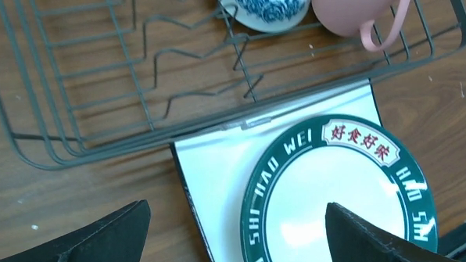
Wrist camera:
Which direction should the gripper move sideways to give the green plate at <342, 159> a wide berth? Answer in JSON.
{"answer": "left"}
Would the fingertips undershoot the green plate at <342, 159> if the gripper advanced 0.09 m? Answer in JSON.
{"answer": true}
